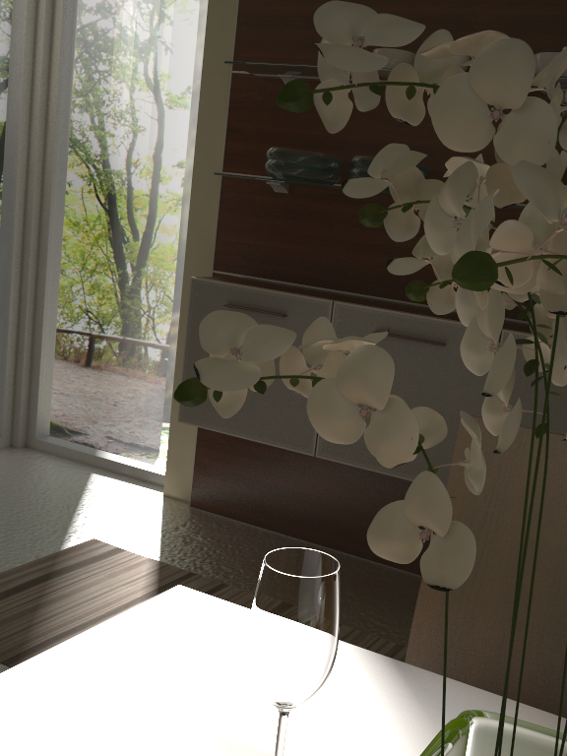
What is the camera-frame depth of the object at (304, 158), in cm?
325.6
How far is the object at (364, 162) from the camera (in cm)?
311.9
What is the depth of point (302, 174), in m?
3.229
